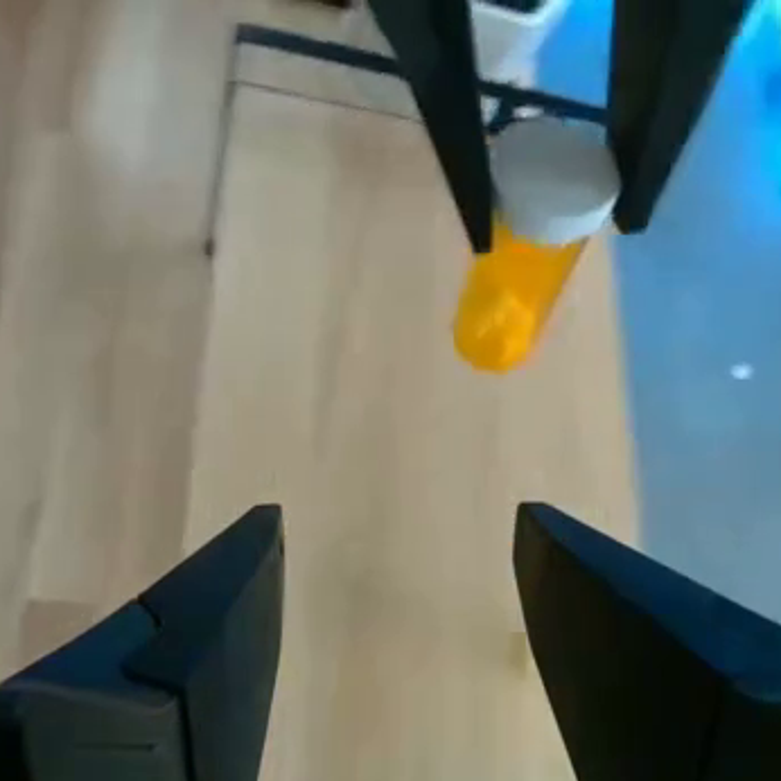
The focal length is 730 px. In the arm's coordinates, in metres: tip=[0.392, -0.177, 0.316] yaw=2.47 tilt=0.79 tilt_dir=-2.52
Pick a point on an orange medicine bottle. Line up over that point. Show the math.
Orange medicine bottle: pixel (513, 299)
Spot straight below the gripper: (203, 663)
Gap right in the image ≈ 0.039 m
Gap up in the image ≈ 0.065 m
Image right, in the arm's axes = (cos(yaw), sin(yaw)) = (cos(2.47), sin(2.47)) = (-0.783, 0.622)
Image up, in the arm's axes = (-sin(yaw), cos(yaw)) = (-0.622, -0.783)
Move = gap right × image right + gap up × image up = 0.039 × (-0.783, 0.622) + 0.065 × (-0.622, -0.783) = (-0.071, -0.027) m
New position = tip + move = (0.392, -0.177) + (-0.071, -0.027) = (0.321, -0.204) m
Distance to move = √((-0.071)² + (-0.027)²) = 0.076 m
Lined up to begin with (within 0.02 m)? 0.076 ≥ 0.02, so no
